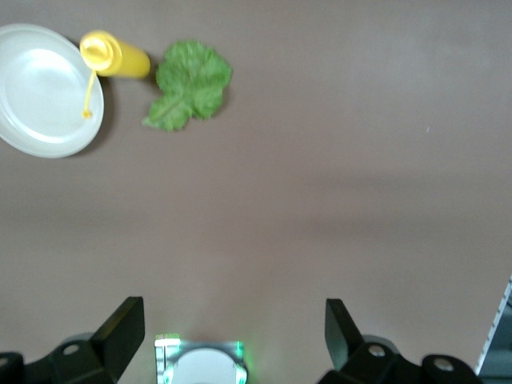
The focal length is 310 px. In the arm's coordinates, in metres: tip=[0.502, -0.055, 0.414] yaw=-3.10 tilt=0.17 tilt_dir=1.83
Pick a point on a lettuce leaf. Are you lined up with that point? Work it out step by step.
Lettuce leaf: at (193, 75)
Spot straight below the gripper: (240, 162)
Offset right in the picture ≈ -0.072 m
Offset up in the picture ≈ 0.147 m
Picture right, in the arm's axes = (cos(yaw), sin(yaw)) = (cos(-3.10), sin(-3.10)) = (-0.999, -0.042)
Picture up, in the arm's axes = (-sin(yaw), cos(yaw)) = (0.042, -0.999)
Move = offset right × picture right + offset up × picture up = -0.072 × (-0.999, -0.042) + 0.147 × (0.042, -0.999) = (0.078, -0.144) m
New position = tip + move = (0.502, -0.055) + (0.078, -0.144) = (0.580, -0.199) m
Distance to move = √(0.078² + (-0.144)²) = 0.164 m
Lined up (within 0.02 m)? 0.164 ≥ 0.02, so no
